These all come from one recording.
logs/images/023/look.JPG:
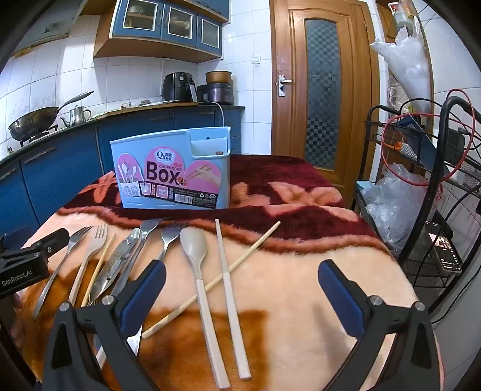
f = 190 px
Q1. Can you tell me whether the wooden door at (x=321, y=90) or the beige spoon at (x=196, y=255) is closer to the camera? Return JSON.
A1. {"answer": "beige spoon"}

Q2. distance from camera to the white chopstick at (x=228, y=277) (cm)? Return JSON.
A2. {"answer_cm": 15.2}

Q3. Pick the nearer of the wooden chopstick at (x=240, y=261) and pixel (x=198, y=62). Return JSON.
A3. {"answer": "wooden chopstick at (x=240, y=261)"}

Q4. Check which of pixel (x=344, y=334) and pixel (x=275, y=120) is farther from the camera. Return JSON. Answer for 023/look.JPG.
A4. {"answer": "pixel (x=275, y=120)"}

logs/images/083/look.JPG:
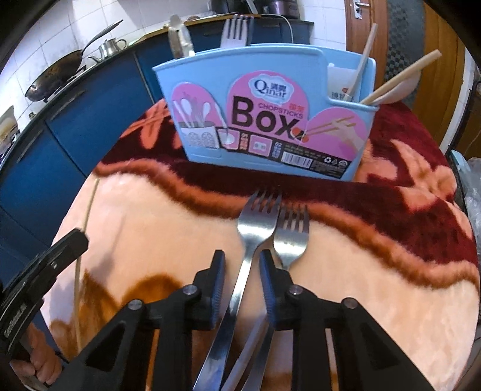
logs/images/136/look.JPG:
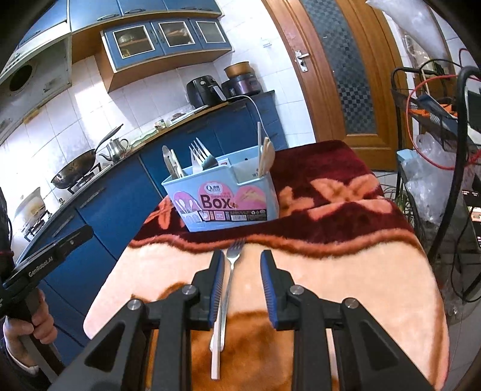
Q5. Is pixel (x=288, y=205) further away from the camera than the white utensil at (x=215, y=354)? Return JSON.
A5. {"answer": true}

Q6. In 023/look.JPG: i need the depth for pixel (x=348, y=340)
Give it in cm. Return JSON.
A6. {"answer_cm": 9.0}

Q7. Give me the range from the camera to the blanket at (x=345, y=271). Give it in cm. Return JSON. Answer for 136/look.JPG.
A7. {"answer_cm": 17.7}

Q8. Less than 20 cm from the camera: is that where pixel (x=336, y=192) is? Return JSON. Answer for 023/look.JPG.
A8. {"answer": false}

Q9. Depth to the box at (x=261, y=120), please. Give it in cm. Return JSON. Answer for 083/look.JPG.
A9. {"answer_cm": 13.0}

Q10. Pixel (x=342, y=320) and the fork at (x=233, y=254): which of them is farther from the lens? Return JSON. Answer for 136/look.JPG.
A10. {"answer": "fork at (x=233, y=254)"}

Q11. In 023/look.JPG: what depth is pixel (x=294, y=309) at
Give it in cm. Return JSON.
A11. {"answer_cm": 12.2}

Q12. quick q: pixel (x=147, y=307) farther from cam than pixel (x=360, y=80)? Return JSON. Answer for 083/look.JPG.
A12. {"answer": false}

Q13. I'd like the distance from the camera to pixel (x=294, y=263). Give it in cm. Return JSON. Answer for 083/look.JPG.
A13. {"answer_cm": 11.8}

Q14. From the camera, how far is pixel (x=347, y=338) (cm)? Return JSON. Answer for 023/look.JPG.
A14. {"answer_cm": 9.1}

